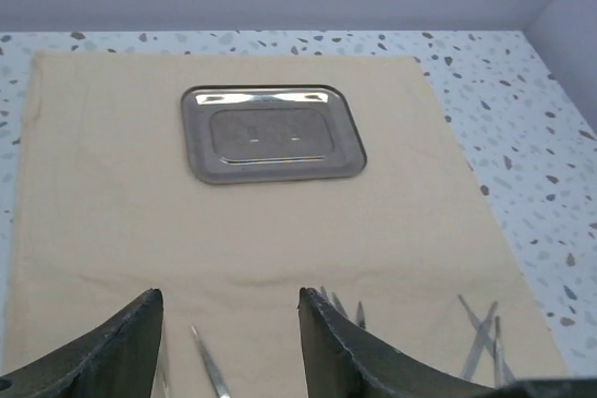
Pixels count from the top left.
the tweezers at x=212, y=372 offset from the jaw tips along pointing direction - 4 inches.
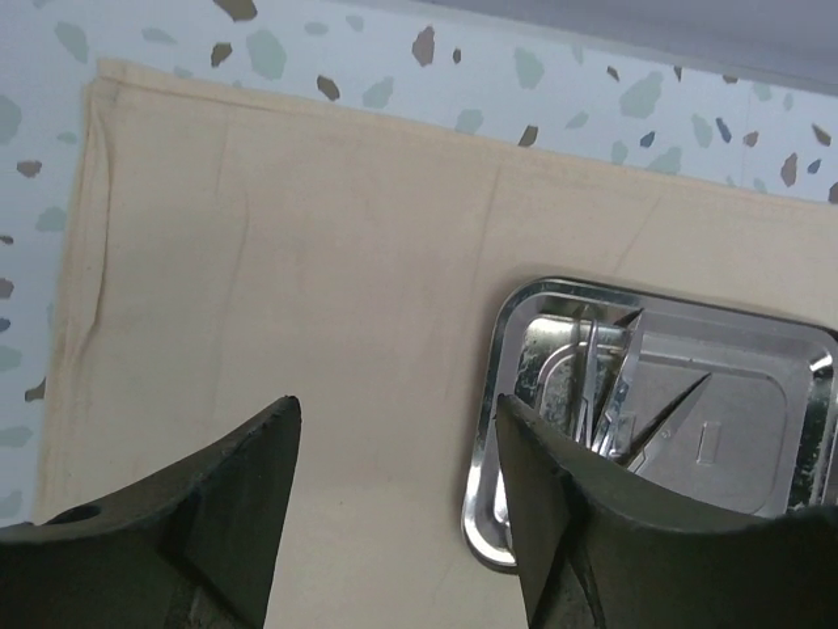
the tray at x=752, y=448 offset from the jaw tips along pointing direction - 3 inches.
